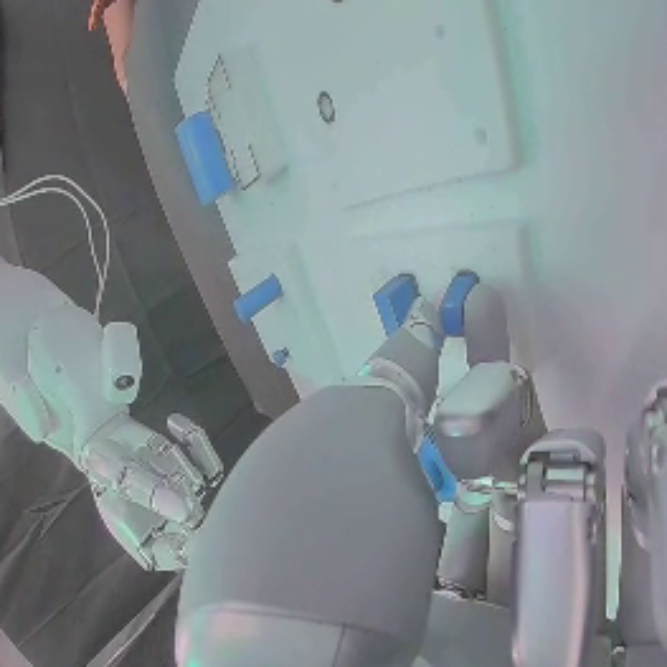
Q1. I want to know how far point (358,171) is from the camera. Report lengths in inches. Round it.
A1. 6 inches

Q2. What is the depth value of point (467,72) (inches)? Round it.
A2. 4 inches

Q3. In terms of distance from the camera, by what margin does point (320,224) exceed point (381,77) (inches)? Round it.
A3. 4 inches

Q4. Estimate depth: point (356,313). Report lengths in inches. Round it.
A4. 9 inches

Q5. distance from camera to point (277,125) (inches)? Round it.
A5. 8 inches

